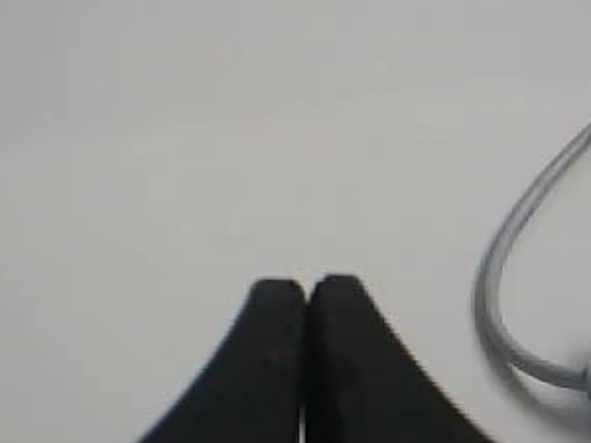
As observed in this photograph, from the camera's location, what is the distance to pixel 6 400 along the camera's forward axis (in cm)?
35.3

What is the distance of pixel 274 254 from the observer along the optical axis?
0.40 metres

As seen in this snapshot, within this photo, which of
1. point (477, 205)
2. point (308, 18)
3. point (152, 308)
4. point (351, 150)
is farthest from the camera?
point (308, 18)

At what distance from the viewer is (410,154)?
1.476ft

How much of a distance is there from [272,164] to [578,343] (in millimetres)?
164

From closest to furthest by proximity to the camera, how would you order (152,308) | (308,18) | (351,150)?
(152,308) < (351,150) < (308,18)

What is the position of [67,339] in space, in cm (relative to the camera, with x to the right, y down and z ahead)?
(-8.6, 4.4, 37.4)

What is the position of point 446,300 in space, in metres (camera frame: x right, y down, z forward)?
(0.058, 0.030, 0.374)

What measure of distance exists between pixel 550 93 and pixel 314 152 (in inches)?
4.93

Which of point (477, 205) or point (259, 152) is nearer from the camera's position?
point (477, 205)

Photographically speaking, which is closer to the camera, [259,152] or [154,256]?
[154,256]

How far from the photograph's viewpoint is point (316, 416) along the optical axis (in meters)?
0.10

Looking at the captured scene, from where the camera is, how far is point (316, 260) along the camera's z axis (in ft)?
1.30

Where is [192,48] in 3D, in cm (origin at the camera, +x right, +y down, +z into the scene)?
(-5.9, -9.8, 54.4)

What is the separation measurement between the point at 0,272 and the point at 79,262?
3.2 centimetres

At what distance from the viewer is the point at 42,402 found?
1.153 ft

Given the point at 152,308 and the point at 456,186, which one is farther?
the point at 456,186

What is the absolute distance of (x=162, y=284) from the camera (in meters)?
0.39

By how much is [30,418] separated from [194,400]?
276 mm

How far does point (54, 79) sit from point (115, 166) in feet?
0.32

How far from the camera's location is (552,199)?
416mm

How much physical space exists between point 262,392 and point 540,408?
26.2 cm

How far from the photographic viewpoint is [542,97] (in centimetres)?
47.8
